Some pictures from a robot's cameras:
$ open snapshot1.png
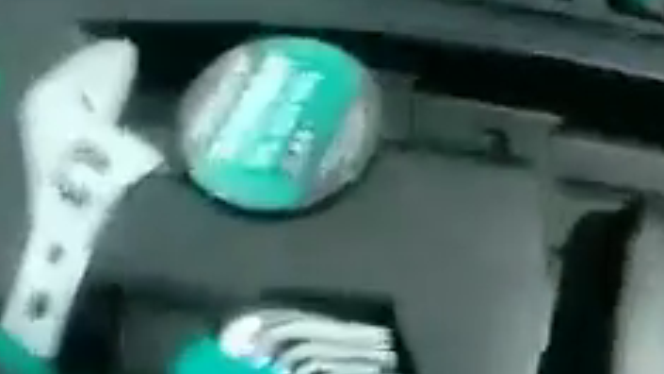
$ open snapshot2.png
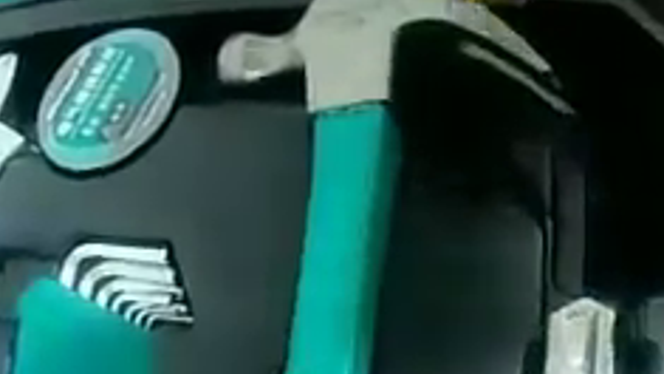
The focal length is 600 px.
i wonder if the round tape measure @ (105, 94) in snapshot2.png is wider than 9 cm Nope
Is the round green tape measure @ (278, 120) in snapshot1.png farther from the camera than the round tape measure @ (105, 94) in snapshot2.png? Nope
